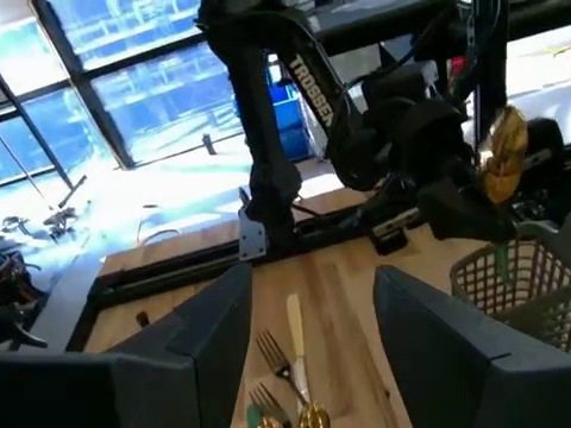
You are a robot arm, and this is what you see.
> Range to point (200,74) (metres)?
Around 3.21m.
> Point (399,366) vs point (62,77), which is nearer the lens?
Point (399,366).
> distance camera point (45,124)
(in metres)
Around 3.15m.
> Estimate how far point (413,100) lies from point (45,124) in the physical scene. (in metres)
Around 3.52m.
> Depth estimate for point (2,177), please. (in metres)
Around 3.34m.
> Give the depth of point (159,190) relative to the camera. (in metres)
Around 3.15m.
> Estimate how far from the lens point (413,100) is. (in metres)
Around 0.41m.
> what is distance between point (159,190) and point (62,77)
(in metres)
Around 1.16m.
